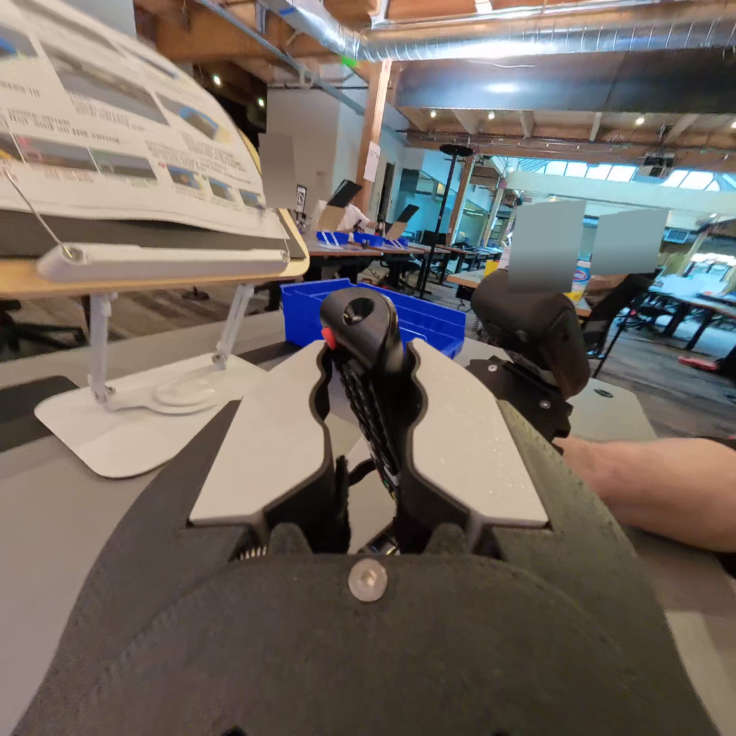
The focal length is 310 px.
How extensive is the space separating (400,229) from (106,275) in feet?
12.52

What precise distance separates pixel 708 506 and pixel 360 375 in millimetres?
366

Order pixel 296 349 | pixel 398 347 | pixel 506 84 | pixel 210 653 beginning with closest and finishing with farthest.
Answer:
pixel 210 653 → pixel 398 347 → pixel 296 349 → pixel 506 84

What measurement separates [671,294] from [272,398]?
6002 millimetres

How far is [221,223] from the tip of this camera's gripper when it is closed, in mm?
274

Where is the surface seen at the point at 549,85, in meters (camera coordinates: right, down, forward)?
(1.932, -3.009, 3.286)

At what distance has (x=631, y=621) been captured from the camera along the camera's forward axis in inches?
1.87

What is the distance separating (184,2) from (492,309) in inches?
269.79

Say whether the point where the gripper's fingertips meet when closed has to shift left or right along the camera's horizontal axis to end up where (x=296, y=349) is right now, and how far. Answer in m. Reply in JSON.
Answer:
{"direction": "left", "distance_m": 0.129}

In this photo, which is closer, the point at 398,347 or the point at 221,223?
the point at 398,347

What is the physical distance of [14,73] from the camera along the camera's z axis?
234 millimetres

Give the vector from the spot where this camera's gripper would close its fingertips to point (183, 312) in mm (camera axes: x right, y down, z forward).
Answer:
(-1554, -454, 2462)

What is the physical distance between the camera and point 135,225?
25.8 centimetres

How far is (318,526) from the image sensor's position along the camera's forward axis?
0.24 m

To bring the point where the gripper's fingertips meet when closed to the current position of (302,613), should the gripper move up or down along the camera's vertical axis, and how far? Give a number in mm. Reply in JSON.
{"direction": "down", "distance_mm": 46}

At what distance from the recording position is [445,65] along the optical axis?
3.71 metres

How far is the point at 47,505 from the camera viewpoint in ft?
0.77

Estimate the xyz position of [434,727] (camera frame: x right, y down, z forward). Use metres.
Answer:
(0.008, 0.042, 0.036)

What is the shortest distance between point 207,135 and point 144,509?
0.43m

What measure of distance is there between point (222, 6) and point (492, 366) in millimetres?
5826

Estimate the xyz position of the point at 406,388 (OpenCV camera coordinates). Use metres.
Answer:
(0.015, 0.008, 0.120)

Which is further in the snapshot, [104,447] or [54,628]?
[104,447]

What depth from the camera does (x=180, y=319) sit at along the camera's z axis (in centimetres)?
247.1

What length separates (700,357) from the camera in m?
3.98

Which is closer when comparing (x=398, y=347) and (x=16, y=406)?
(x=398, y=347)

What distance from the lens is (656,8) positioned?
2.39 meters

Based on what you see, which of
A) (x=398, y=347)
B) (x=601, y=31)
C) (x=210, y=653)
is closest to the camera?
(x=210, y=653)
